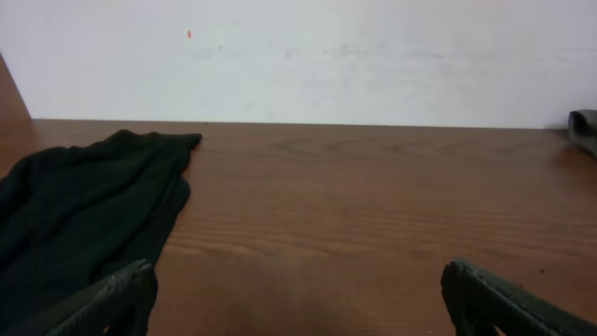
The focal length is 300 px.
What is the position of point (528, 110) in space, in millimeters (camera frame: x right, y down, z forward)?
(466, -119, 614)

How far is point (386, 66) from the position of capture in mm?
570

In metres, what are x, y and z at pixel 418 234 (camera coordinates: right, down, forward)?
(0.136, 0.076, 0.349)

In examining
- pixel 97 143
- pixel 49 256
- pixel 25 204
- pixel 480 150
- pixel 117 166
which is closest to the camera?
pixel 49 256

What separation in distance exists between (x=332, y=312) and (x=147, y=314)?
0.203 m

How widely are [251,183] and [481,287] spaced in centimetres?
37.7

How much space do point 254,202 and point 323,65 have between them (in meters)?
0.310

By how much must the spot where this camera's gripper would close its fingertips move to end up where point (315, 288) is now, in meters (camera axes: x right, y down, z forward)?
(0.015, 0.079, 0.189)

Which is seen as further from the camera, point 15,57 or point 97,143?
point 15,57

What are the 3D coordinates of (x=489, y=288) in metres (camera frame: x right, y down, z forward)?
(0.046, 0.030, 0.074)

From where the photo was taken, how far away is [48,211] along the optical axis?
32.4cm

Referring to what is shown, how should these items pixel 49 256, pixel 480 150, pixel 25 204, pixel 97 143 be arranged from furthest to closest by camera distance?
1. pixel 480 150
2. pixel 97 143
3. pixel 25 204
4. pixel 49 256

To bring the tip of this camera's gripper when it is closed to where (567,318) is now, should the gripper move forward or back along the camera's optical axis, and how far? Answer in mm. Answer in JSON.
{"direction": "back", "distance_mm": 33}

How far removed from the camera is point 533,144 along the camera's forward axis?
559 mm

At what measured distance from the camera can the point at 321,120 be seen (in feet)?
2.061

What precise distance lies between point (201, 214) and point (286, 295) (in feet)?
0.519

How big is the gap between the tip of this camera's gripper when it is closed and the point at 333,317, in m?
0.192

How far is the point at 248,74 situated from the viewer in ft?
1.897

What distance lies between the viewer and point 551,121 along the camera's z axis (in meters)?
0.625

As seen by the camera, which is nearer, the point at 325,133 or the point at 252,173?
the point at 252,173

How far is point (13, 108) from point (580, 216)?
97.3 centimetres

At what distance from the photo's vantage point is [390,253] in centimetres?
32.4

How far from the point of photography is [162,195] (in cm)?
38.2

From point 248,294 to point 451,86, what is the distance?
21.31 inches

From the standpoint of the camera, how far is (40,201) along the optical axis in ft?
1.120

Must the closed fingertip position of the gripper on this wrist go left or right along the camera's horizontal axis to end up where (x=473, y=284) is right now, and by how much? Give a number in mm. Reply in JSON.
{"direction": "right", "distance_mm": 46}

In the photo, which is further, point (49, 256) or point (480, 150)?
point (480, 150)
